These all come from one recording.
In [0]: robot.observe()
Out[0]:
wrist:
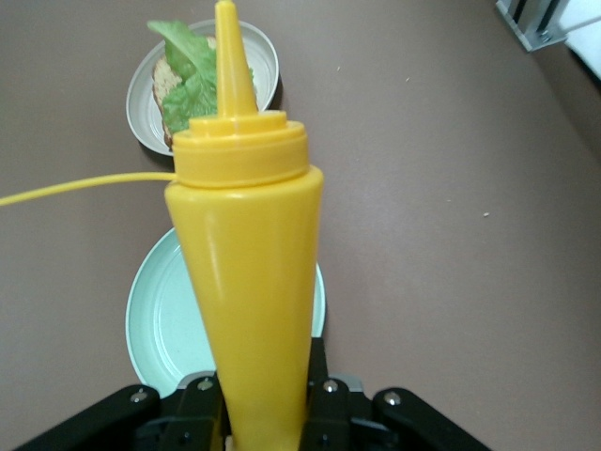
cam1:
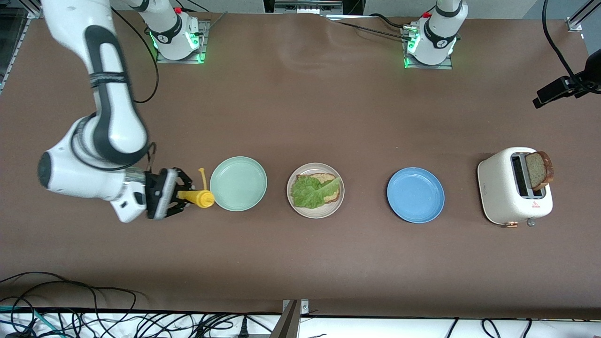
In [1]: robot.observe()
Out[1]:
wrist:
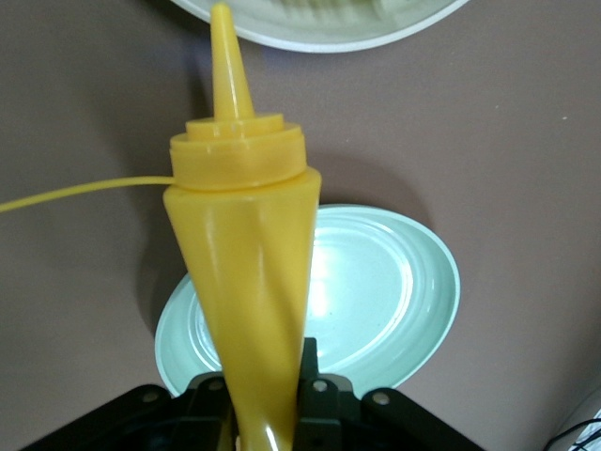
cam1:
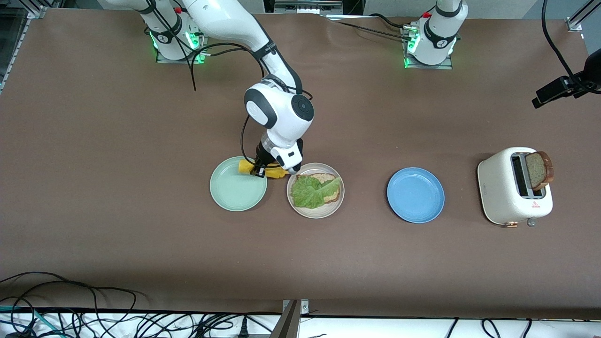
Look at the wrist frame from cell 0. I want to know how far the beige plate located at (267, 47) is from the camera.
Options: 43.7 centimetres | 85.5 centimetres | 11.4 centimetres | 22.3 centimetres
43.7 centimetres
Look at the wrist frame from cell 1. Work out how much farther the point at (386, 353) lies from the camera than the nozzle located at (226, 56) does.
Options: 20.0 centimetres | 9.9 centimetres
20.0 centimetres
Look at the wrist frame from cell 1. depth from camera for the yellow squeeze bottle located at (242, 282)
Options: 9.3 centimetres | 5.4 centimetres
9.3 centimetres
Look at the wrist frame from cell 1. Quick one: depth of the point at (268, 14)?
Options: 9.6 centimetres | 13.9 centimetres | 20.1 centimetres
13.9 centimetres
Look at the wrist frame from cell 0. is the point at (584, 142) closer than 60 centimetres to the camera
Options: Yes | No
Yes
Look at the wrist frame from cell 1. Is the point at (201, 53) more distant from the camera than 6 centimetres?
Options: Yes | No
Yes
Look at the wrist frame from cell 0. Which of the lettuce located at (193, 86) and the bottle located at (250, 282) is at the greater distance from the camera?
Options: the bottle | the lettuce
the lettuce
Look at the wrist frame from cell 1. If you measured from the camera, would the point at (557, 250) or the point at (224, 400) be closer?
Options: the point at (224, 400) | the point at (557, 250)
the point at (224, 400)
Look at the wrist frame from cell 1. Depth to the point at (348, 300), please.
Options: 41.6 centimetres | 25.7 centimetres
25.7 centimetres
